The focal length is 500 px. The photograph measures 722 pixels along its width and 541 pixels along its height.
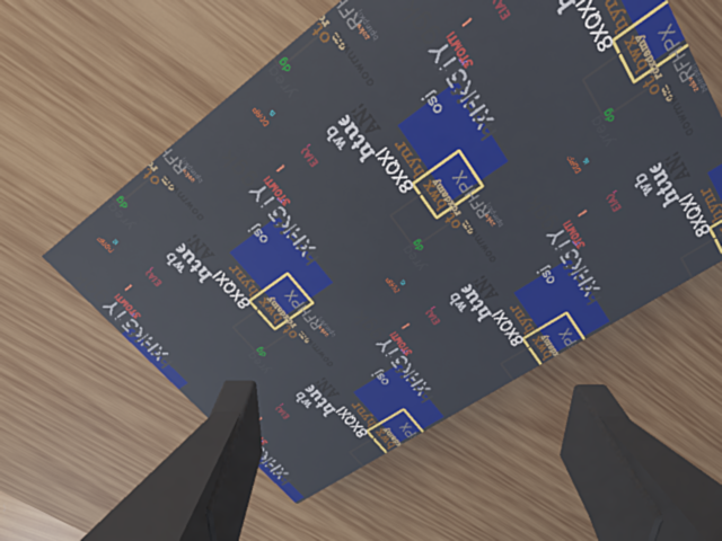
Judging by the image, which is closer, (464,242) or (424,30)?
(424,30)

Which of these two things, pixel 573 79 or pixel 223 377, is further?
pixel 223 377

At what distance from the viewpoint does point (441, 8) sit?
0.150 meters

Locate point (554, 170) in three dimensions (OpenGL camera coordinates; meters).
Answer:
(0.065, 0.033, -0.167)

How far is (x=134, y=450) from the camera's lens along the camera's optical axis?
25.3 centimetres

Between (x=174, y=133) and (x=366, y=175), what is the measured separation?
3.24 inches

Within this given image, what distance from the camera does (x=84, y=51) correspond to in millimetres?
185

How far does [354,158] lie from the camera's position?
0.167 meters

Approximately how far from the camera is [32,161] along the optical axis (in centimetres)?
20.0

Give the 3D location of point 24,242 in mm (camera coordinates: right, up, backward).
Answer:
(-144, 12, -213)

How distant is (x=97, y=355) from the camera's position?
23.3 centimetres

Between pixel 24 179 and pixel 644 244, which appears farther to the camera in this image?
pixel 24 179

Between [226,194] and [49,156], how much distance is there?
0.085m

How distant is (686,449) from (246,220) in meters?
0.238

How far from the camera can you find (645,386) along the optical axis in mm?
233

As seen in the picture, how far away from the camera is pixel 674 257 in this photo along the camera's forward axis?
177 millimetres

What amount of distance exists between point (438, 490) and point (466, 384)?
0.301 feet
